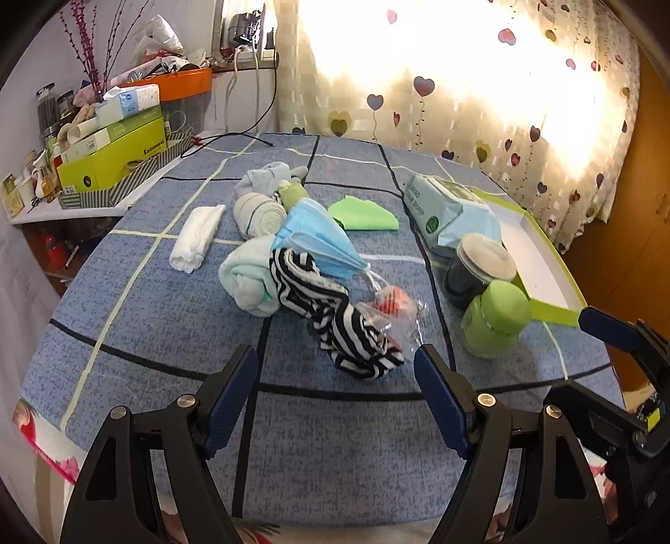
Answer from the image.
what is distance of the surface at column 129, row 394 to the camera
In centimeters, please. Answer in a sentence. The distance between the lens and the surface at column 129, row 394 is 14.0 centimeters.
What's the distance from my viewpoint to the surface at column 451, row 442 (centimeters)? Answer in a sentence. The depth of the surface at column 451, row 442 is 6.8 centimeters.
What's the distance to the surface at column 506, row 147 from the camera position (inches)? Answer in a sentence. From the lens, the surface at column 506, row 147 is about 23.5 inches away.
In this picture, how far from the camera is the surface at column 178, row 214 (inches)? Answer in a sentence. The surface at column 178, row 214 sits 11.8 inches from the camera.
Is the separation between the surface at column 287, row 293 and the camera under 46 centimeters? Yep.
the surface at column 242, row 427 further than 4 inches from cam Yep.
